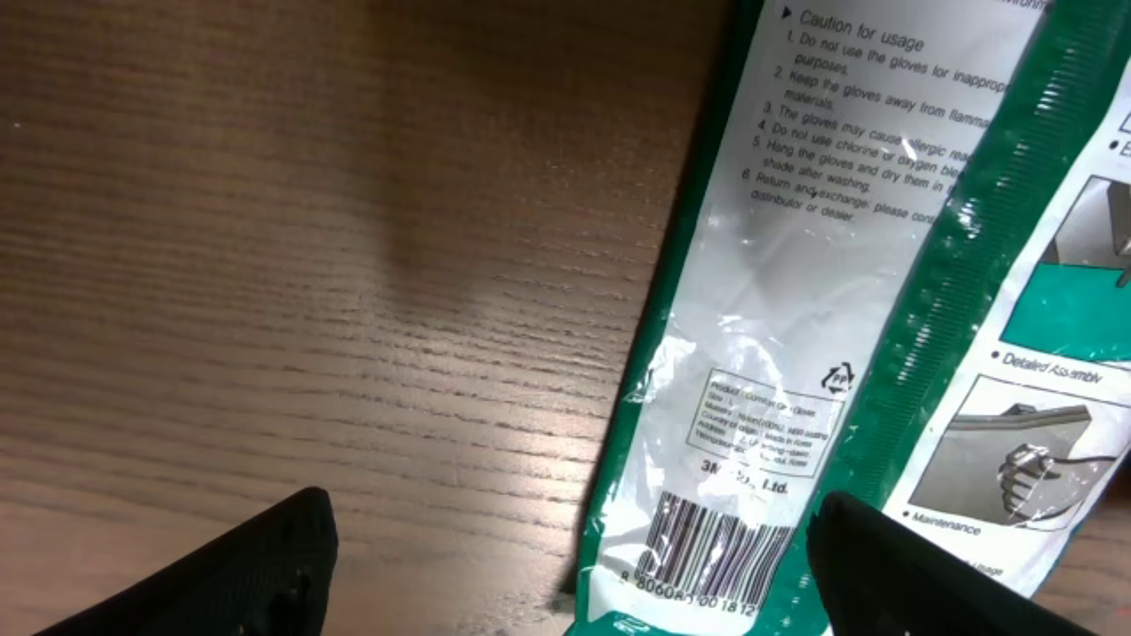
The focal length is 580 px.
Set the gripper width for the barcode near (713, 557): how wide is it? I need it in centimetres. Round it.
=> Roughly 3 centimetres.
